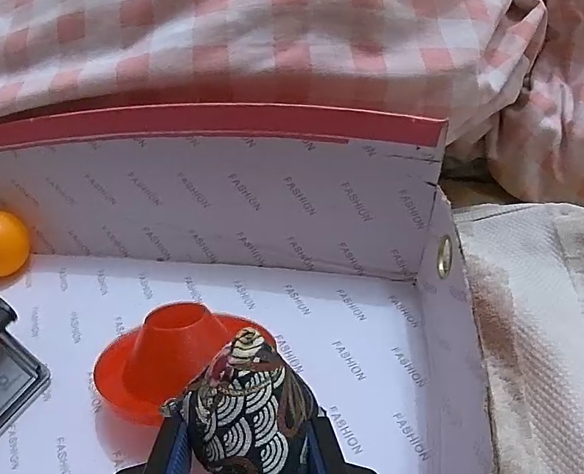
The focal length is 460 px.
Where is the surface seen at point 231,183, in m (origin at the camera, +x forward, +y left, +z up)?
(0.217, 0.029, 0.026)

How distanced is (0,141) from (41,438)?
0.162 m

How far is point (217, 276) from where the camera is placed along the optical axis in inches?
9.27

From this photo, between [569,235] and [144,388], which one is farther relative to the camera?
[569,235]

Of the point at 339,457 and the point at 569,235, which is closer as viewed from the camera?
the point at 339,457

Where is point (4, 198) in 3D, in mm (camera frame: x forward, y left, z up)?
(235, 172, 30)

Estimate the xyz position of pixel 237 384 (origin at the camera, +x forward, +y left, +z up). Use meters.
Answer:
(0.099, 0.012, -0.034)

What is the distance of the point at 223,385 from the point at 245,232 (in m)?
0.138

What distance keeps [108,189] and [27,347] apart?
0.304ft

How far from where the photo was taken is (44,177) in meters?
0.224

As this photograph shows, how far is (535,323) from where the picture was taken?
182 mm

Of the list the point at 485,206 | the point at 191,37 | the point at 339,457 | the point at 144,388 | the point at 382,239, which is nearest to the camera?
the point at 339,457

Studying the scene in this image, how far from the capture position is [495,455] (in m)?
0.098

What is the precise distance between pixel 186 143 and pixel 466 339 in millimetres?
147

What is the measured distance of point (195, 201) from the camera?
225mm

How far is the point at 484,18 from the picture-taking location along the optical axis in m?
0.222

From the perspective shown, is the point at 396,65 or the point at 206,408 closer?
the point at 206,408

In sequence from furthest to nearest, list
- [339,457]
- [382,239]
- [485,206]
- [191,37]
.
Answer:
[485,206] → [382,239] → [191,37] → [339,457]

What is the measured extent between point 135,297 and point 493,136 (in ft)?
0.905

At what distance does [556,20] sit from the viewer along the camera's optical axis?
0.285m

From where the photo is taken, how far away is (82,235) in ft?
0.806

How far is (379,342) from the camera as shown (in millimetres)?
199

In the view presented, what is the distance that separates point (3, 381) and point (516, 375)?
229 millimetres
